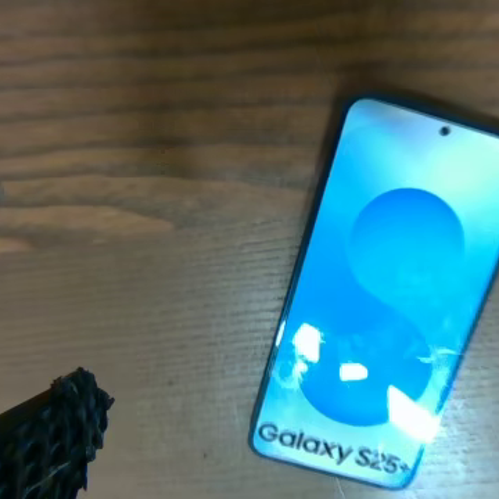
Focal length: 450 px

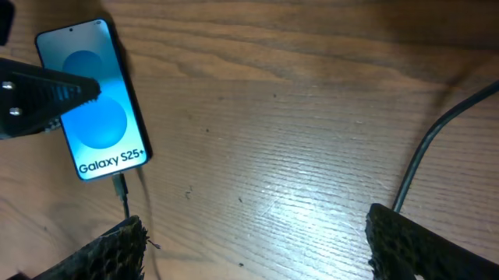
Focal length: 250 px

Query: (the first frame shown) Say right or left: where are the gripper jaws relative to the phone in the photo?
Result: left
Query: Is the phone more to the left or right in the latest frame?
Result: left
